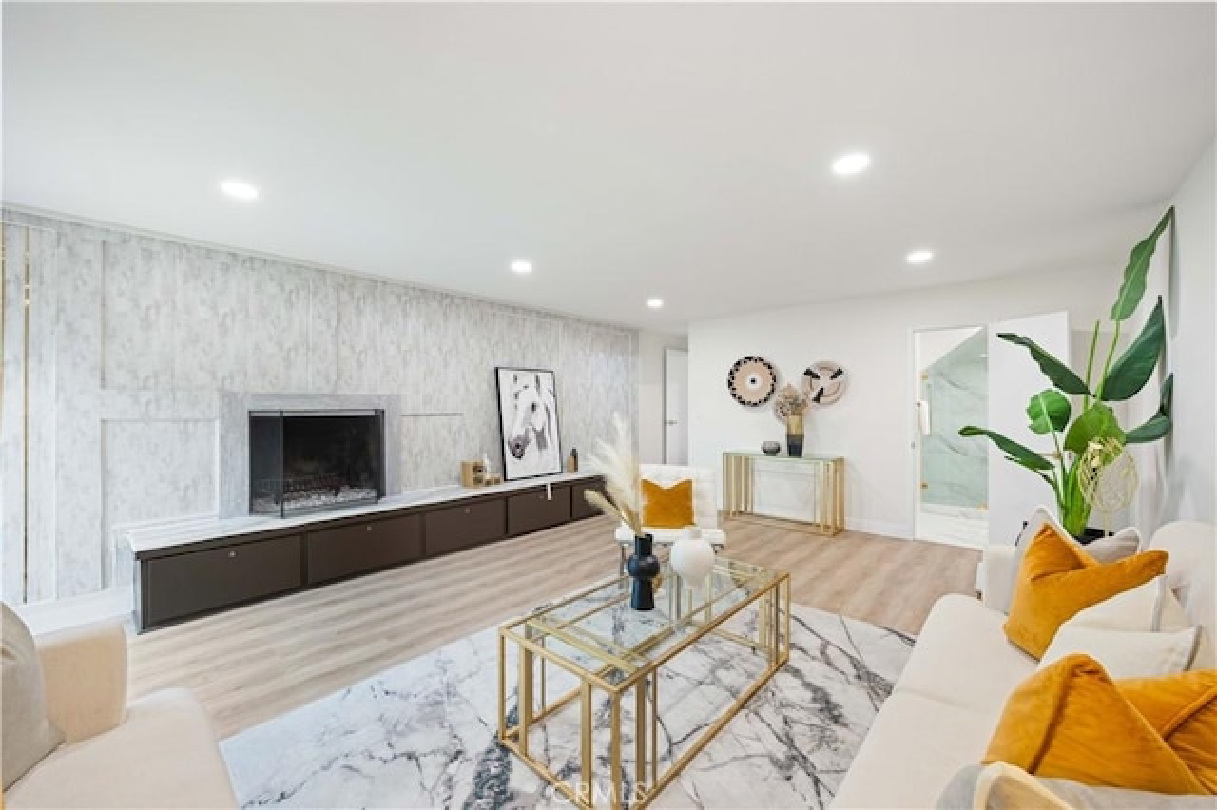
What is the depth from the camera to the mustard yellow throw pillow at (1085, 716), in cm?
79.0
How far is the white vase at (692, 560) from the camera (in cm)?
214.5
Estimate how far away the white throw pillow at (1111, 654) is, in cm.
104.3
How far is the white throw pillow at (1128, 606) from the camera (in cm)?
126.5
